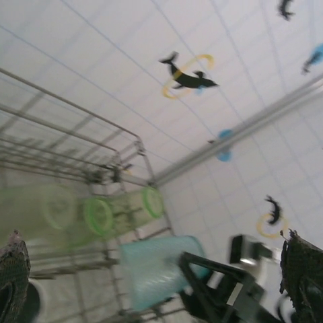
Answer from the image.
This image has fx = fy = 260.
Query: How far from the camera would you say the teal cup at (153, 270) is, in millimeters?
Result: Around 306 mm.
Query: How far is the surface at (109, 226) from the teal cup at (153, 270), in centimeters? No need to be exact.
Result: Straight line: 14 cm.
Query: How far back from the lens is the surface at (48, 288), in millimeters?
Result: The depth is 419 mm.
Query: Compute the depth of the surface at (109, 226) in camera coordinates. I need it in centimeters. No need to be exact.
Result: Estimated at 43 cm.
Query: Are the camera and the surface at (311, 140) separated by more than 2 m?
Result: No.
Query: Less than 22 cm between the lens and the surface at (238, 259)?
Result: No.
